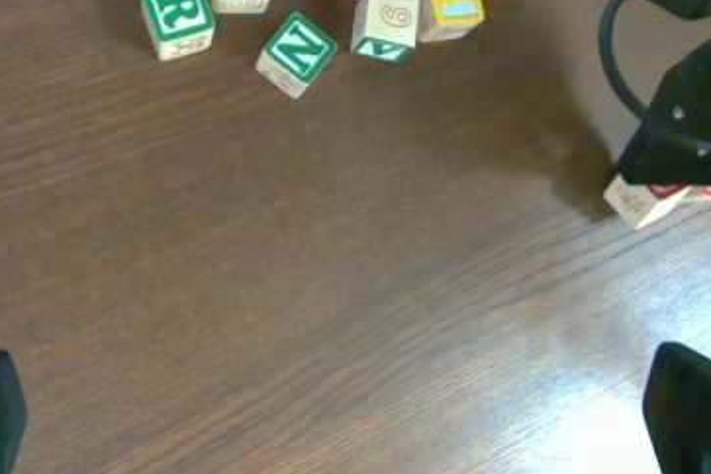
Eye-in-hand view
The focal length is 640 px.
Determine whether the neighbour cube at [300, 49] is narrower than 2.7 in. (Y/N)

Y.

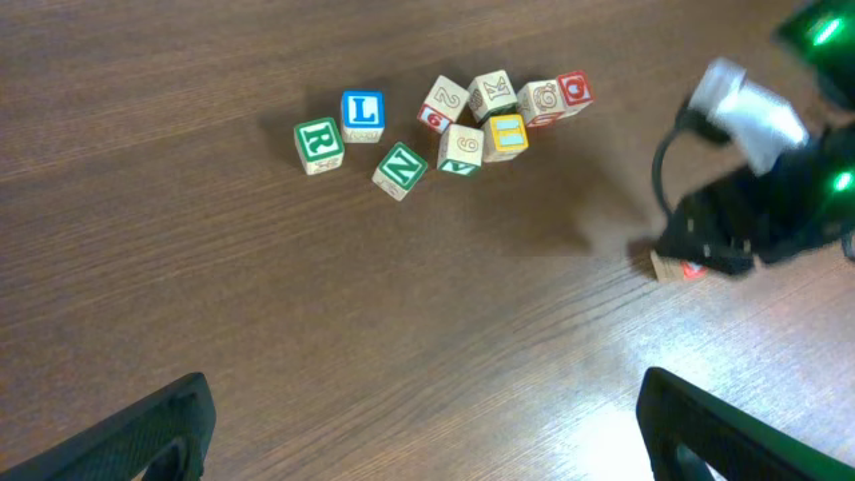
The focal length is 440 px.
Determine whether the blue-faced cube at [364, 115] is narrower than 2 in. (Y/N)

Y.

